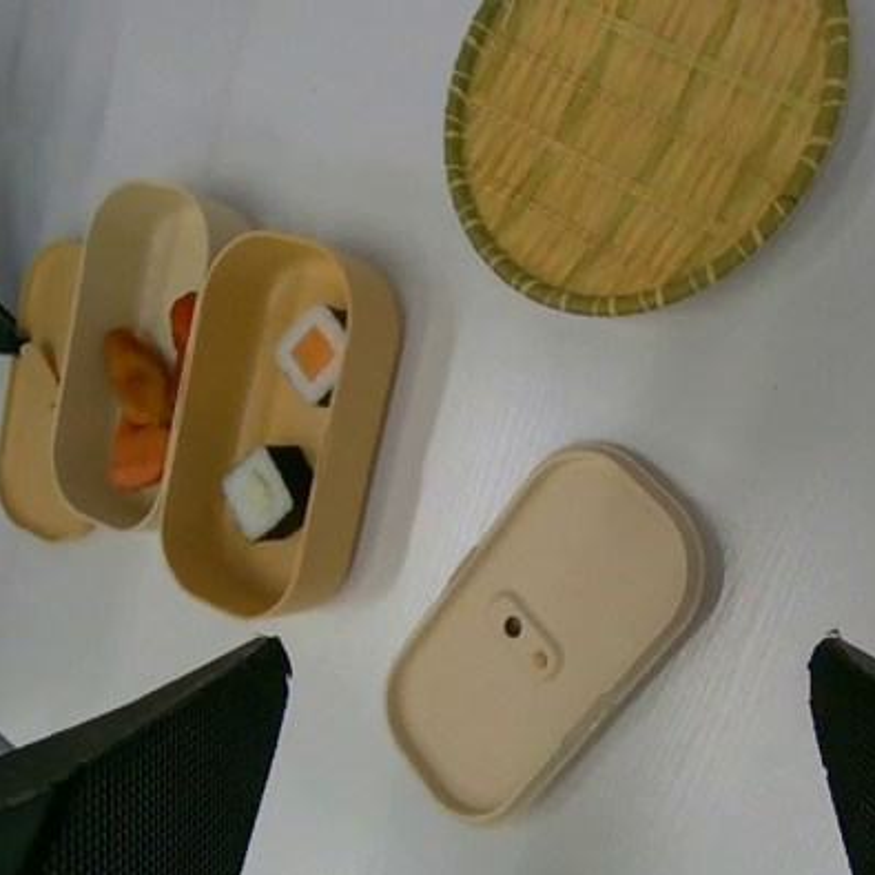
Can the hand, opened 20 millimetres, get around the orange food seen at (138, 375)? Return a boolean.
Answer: false
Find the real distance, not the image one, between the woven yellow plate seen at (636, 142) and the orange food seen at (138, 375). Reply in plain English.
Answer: Somewhere around 307 millimetres.
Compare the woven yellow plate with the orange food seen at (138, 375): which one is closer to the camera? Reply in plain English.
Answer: The closer one is the woven yellow plate.
